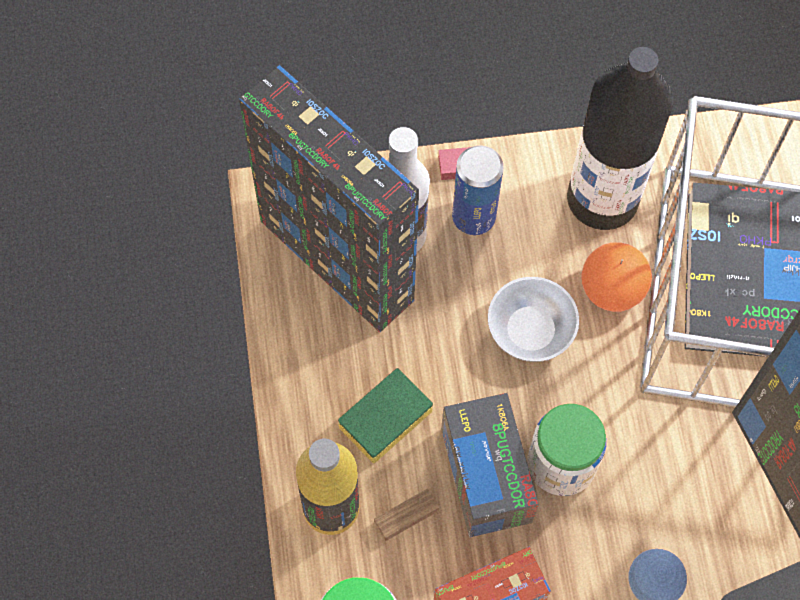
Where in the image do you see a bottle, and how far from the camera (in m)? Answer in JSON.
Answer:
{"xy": [328, 487], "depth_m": 1.511}

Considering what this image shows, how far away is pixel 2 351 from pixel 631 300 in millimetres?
1242

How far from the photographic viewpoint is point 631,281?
170.2 centimetres

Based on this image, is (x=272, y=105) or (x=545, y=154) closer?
(x=272, y=105)

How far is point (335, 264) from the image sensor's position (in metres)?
1.69

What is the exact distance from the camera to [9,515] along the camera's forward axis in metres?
2.42

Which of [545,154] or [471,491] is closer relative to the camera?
[471,491]

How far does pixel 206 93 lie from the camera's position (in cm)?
272.6

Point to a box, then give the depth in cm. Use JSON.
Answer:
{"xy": [488, 465], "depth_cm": 160.5}

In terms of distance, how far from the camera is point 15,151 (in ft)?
8.78

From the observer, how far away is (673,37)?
9.126 feet

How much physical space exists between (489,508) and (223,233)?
1156 mm

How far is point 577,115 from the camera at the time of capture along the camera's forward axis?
2715mm

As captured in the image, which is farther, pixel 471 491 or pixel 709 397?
pixel 709 397

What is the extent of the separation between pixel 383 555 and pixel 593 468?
250mm

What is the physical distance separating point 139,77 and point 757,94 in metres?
1.13

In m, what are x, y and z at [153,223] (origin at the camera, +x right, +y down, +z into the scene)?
(-0.431, -0.134, 2.623)

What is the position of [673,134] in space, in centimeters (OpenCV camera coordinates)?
(33.8, -20.5, 185.5)

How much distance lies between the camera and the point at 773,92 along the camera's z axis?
273.7 cm
